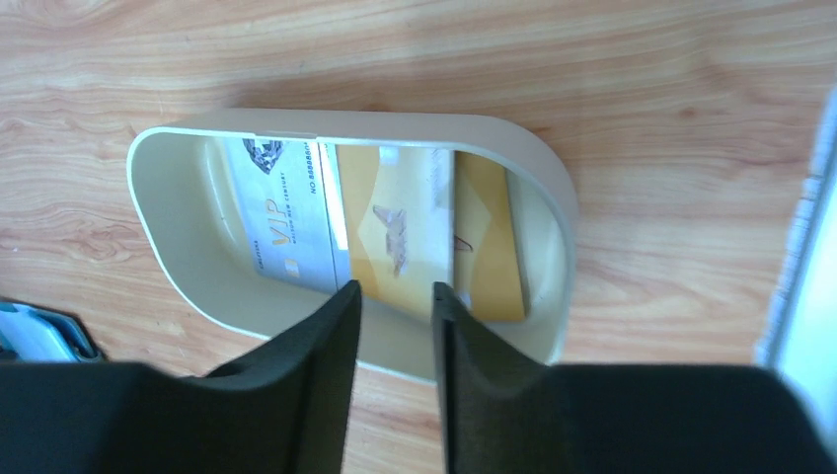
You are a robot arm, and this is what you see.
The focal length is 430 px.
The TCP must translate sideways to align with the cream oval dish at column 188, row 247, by 11 centimetres left.
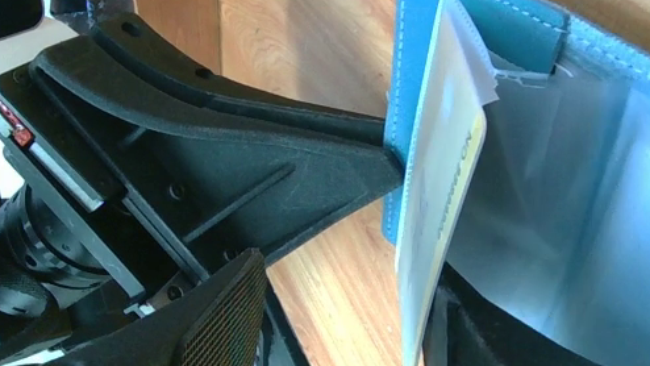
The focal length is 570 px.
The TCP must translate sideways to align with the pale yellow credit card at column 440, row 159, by 2 centimetres right.
